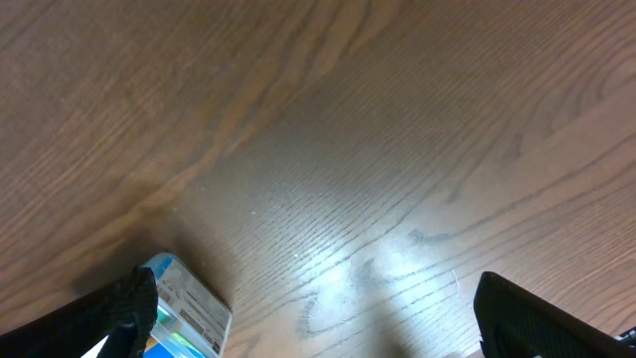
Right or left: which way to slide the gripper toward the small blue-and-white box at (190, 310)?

left

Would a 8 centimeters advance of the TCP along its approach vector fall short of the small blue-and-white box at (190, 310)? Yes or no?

yes

